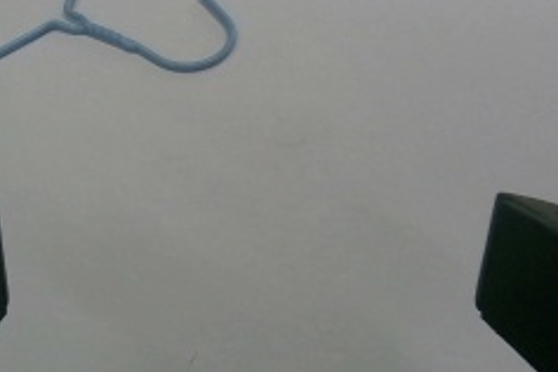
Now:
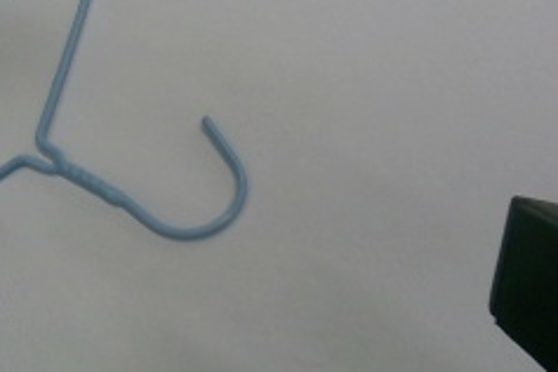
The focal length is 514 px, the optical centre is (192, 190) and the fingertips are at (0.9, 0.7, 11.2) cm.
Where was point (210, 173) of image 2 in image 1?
[207, 28]
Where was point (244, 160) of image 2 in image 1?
[235, 19]
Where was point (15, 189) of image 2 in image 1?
[46, 47]
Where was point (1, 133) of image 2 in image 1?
[34, 7]
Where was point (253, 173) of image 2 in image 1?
[242, 28]
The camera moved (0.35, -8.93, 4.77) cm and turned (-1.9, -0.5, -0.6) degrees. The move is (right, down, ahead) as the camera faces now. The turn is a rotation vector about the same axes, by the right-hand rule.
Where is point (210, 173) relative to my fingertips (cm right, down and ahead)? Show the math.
In image 1: (207, 28)
Lens distortion: small
Without the rotation = (207, 28) rotated by (1.9, 0.5, 0.6) degrees = (213, 9)
Disparity in y = 9 − 173 = -164 px
Pixels from centre = 9 − 190 = -181 px
Depth = (focal length × move down − pixels from centre × move ahead) / disparity = (514 × (-8.93) − (-181) × 4.77) / (-164) = (-4590.02 − (-863.37)) / (-164) = -3726.65 / (-164) = 22.7 cm
Right of the camera = (x − centre x) × depth / focal length = (210 − 192) × 22.7 / 514 = 0.8 cm
Down from the camera = (y − centre y) × depth / focal length = (173 − 190) × 22.7 / 514 = -0.8 cm
From the fingertips = (right, down, depth) − fingertips = (0.8, -0.8, 22.7) − (0.9, 0.7, 11.2) = (-0.1, -1.5, 11.5) cm
Between the fingers? no
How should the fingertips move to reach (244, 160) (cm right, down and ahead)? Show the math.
In image 1: (235, 19)
Lens distortion: small
Without the rotation = (235, 19) rotated by (1.9, 0.5, 0.6) degrees = (242, 0)
Disparity in y = 0 − 160 = -160 px
Pixels from centre = 0 − 190 = -190 px
Depth = (focal length × move down − pixels from centre × move ahead) / disparity = (514 × (-8.93) − (-190) × 4.77) / (-160) = (-4590.02 − (-906.3)) / (-160) = -3683.72 / (-160) = 23.0 cm
Right of the camera = (x − centre x) × depth / focal length = (244 − 192) × 23.0 / 514 = 2.3 cm
Down from the camera = (y − centre y) × depth / focal length = (160 − 190) × 23.0 / 514 = -1.3 cm
From the fingertips = (right, down, depth) − fingertips = (2.3, -1.3, 23.0) − (0.9, 0.7, 11.2) = (1.4, -2.0, 11.8) cm
Between the fingers? no
